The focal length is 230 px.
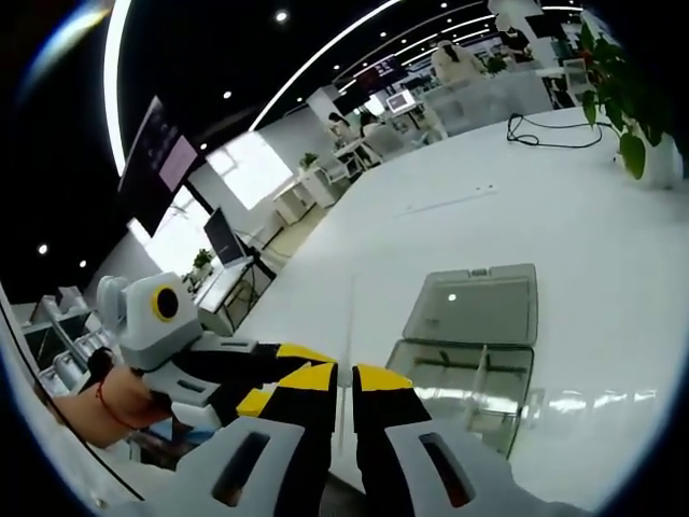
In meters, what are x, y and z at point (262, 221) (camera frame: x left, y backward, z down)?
(1.911, -4.926, -0.969)

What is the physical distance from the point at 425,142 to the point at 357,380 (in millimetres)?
2354

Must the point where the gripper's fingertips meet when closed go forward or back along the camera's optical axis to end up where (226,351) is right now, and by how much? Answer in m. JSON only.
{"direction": "forward", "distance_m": 0.031}

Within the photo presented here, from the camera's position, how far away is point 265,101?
159.84 inches

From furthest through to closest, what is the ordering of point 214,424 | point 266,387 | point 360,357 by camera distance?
point 266,387, point 360,357, point 214,424

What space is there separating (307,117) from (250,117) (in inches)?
72.66

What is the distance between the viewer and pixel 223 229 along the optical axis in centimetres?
82.6

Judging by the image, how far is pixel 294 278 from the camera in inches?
28.15

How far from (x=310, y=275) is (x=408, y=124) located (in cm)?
314.4

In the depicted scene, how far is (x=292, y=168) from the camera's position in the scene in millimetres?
5386

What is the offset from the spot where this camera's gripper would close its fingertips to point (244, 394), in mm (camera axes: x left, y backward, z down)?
(63, 16, 16)

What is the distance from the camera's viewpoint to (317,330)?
17.65 inches

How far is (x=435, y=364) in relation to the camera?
24.7cm

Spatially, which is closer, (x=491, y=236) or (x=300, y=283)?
(x=491, y=236)

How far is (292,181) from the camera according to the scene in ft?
17.497

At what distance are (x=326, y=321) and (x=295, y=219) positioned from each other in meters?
4.597

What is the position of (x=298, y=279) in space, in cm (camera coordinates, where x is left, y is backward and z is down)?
(14.3, -68.7, 4.9)

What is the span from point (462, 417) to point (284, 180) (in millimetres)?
5844

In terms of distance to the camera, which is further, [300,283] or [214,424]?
[300,283]

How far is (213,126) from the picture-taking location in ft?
11.732

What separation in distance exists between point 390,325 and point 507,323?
185 mm

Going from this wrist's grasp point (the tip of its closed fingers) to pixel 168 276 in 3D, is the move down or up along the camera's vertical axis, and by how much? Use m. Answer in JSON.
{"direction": "up", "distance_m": 0.052}

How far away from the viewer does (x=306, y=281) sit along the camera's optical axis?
0.645 metres

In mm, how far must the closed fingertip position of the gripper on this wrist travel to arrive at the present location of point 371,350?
220

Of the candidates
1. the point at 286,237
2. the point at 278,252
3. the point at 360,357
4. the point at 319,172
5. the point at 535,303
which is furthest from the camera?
the point at 286,237

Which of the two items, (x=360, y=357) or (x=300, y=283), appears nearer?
(x=360, y=357)

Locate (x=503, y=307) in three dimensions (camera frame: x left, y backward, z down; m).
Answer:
(-0.186, -0.218, 0.052)
